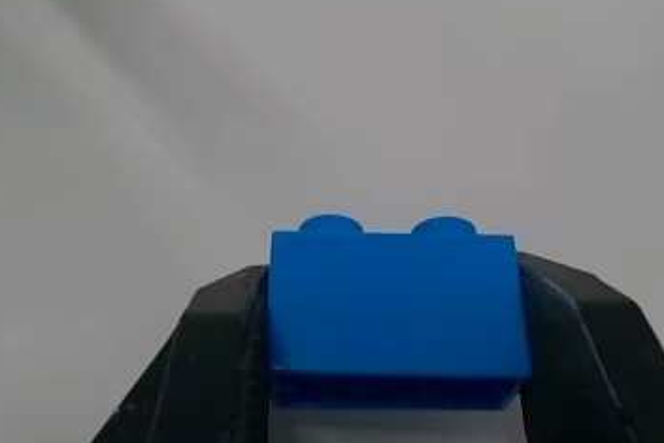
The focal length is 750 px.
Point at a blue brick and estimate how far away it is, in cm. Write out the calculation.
Position in the image: (397, 304)
Endpoints: (399, 232), (399, 408)
Span in the image = 408 - 232 = 176 px
Actual span ~ 2.1 cm
Depth = focal length * actual span / span in the image = 750 * 2.1 / 176 = 8.9 cm
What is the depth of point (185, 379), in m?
0.069
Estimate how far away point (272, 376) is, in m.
0.085
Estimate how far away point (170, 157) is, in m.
0.129
